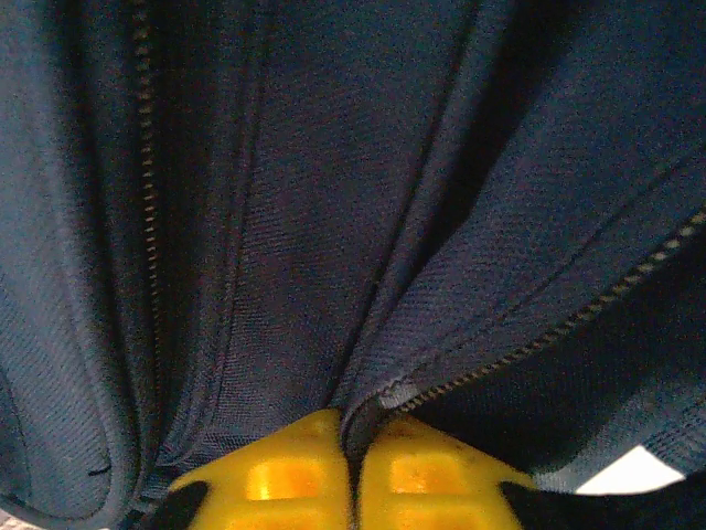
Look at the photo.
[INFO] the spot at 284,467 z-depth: 0.07 metres
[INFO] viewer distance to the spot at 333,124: 0.07 metres
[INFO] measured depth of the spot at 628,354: 0.08 metres
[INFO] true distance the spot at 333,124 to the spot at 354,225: 0.02 metres
